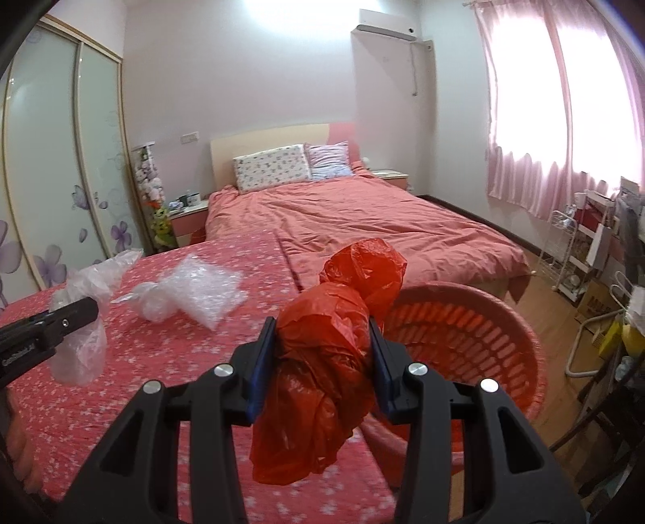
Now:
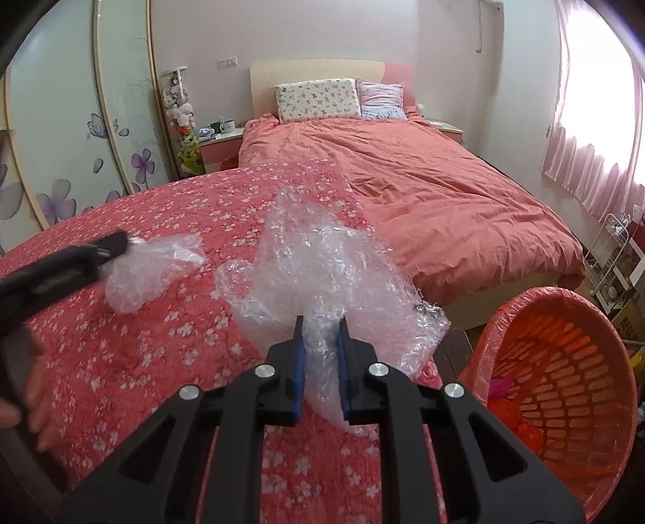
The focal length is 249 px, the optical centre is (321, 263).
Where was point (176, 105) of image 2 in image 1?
[147, 179]
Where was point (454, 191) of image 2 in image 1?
[390, 233]
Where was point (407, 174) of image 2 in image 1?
[349, 227]
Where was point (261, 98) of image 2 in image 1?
[221, 171]
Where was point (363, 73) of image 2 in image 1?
[311, 137]
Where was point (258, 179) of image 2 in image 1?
[221, 248]
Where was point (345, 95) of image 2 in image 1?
[295, 161]
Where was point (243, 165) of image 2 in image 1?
[210, 236]
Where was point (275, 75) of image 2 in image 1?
[233, 148]
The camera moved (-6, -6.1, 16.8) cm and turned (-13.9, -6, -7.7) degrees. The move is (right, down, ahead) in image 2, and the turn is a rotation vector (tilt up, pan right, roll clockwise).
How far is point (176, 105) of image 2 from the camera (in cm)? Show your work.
Same point in image 1: (147, 179)
Lens distortion: too large to triangulate
Estimated depth ≈ 150.0 cm
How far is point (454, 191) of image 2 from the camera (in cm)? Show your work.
Same point in image 1: (390, 233)
Lens distortion: too large to triangulate
Estimated depth ≈ 84.8 cm
